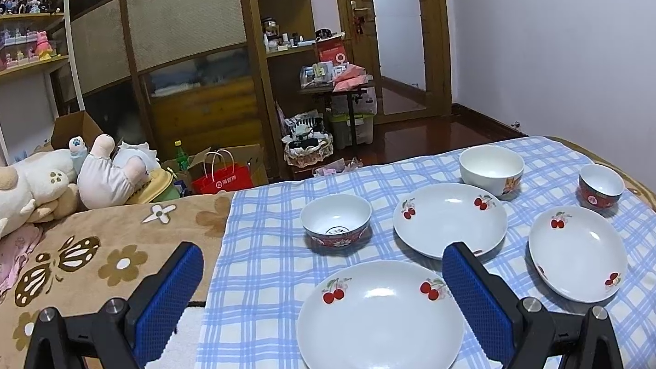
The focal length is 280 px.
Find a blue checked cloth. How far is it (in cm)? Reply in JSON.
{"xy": [258, 277], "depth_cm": 38.2}
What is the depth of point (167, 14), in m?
1.171
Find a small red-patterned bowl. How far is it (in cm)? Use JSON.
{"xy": [336, 222], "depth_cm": 48.2}
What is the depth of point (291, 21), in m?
1.527
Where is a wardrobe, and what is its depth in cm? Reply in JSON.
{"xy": [180, 15], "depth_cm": 118.8}
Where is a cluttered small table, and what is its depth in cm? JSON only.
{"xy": [341, 89], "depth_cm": 130.1}
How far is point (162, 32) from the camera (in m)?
1.201
